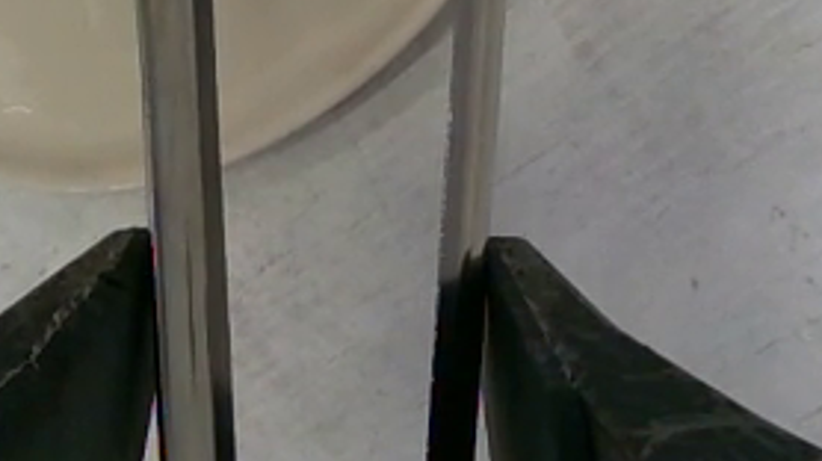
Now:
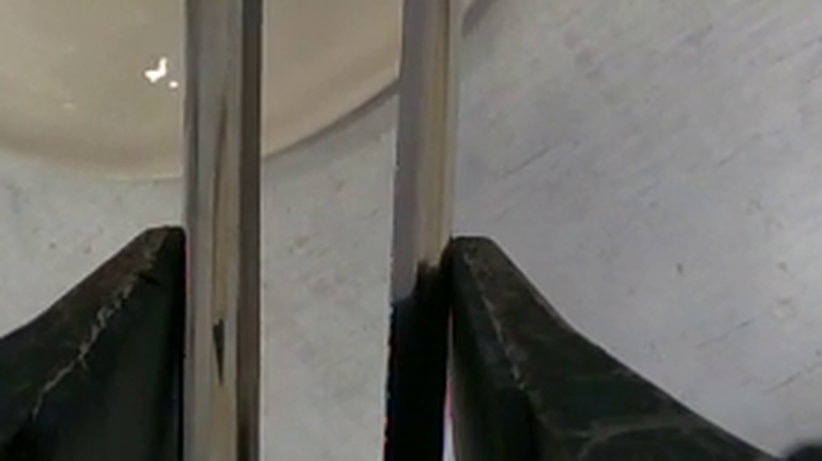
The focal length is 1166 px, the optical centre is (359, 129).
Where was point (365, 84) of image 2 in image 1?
[337, 82]
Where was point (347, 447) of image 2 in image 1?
out of view
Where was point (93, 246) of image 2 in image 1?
[48, 267]
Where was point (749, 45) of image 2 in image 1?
[769, 32]
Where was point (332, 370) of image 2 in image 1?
[310, 401]
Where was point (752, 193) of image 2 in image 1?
[775, 198]
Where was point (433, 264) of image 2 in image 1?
moved
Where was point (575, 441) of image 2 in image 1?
on the gripper
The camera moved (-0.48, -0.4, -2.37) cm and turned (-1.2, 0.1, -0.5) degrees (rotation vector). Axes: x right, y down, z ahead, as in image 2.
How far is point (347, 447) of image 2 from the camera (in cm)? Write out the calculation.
In image 1: out of view, so can't triangulate
Estimated depth ≈ 26.1 cm
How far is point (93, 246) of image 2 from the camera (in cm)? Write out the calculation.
In image 1: (48, 267)
Lens distortion: small
Corrected for the turn = (48, 267) rotated by (1.2, -0.1, 0.5) degrees = (45, 240)
Shift in x = 45 - 93 = -48 px
Pixels from centre = 45 - 359 = -314 px
Depth = (focal length * move right - pixels from centre * move ahead) / shift = (1166 * (-0.48) - (-314) * (-2.37)) / (-48) = (-559.68 - 744.18) / (-48) = -1303.86 / (-48) = 27.2 cm
